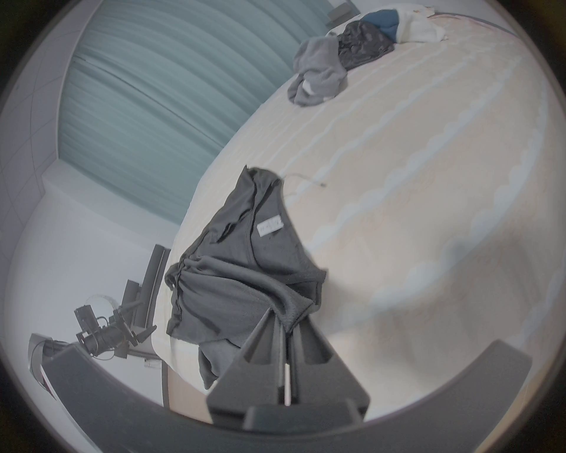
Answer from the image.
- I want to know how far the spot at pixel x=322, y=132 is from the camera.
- 21.1 cm
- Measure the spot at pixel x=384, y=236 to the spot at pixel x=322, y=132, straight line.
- 19.0 cm
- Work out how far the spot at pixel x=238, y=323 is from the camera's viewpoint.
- 16.2 cm
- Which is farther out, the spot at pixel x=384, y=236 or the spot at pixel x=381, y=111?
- the spot at pixel x=381, y=111
